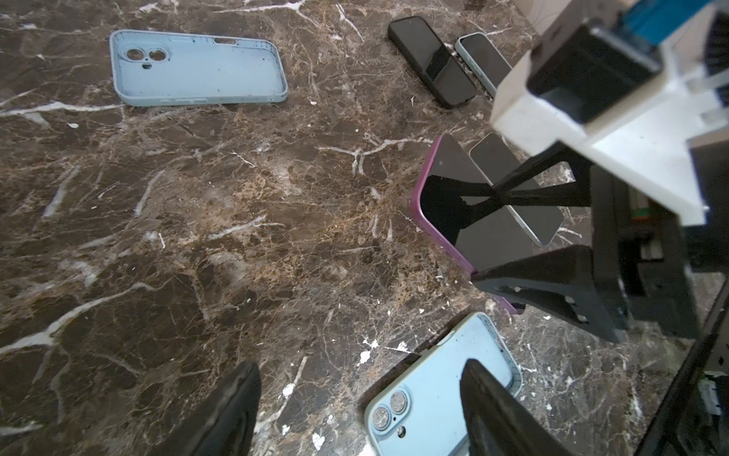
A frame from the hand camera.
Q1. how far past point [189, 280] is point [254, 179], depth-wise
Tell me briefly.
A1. How much farther point [254, 179] is than point [189, 280] from the camera: 4.4 centimeters.

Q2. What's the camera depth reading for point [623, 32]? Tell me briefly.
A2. The camera sees point [623, 32] at a depth of 8.4 centimeters.

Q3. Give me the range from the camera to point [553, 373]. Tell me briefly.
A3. Point [553, 373] sits 27.1 centimeters from the camera.

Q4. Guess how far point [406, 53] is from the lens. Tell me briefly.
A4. Point [406, 53] sits 36.4 centimeters from the camera.

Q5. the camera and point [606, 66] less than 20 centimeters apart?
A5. Yep.

